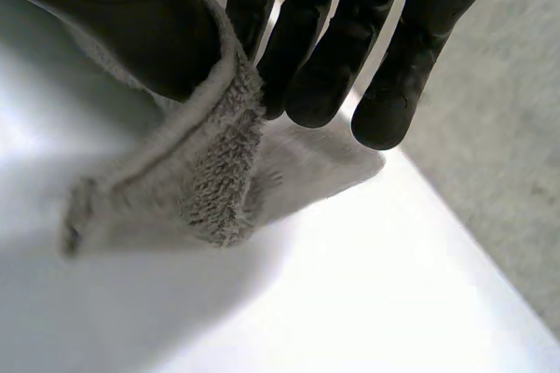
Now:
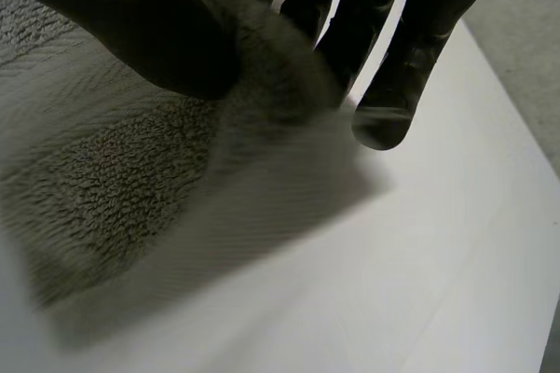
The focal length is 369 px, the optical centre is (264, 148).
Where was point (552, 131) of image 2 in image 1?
[534, 284]
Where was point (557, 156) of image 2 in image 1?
[549, 313]
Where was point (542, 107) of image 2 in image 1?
[517, 256]
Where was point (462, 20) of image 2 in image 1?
[415, 166]
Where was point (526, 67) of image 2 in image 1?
[490, 213]
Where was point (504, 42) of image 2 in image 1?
[461, 187]
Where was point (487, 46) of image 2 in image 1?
[445, 191]
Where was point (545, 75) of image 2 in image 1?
[511, 221]
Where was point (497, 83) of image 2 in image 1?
[464, 231]
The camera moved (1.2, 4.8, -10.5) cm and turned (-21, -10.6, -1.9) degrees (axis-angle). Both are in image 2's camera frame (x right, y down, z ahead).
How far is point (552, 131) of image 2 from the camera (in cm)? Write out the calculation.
Same point in image 1: (534, 284)
Lens distortion: small
Without the rotation = (534, 284) rotated by (21, 10.6, 1.9) degrees = (626, 164)
Parallax in x = 626 - 552 = 74 px
Pixels from centre = 626 - 264 = 362 px
Depth = (focal length * move right - pixels from centre * move ahead) / parallax = (369 * 1.2 - 362 * (-10.5)) / 74 = (442.8 - (-3801)) / 74 = 4243.8 / 74 = 57.3 cm
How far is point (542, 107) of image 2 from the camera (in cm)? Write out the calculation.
Same point in image 1: (517, 256)
Lens distortion: small
Without the rotation = (517, 256) rotated by (21, 10.6, 1.9) degrees = (615, 134)
Parallax in x = 615 - 542 = 73 px
Pixels from centre = 615 - 264 = 351 px
Depth = (focal length * move right - pixels from centre * move ahead) / parallax = (369 * 1.2 - 351 * (-10.5)) / 73 = (442.8 - (-3685.5)) / 73 = 4128.3 / 73 = 56.6 cm
